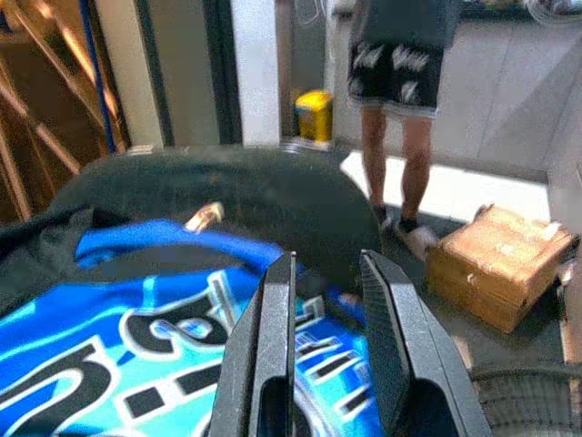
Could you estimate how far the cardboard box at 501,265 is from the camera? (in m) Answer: 1.028 m.
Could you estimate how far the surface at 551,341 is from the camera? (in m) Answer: 1.011 m.
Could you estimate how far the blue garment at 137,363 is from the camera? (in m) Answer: 0.168 m.
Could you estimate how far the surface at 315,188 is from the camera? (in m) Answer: 0.438 m.
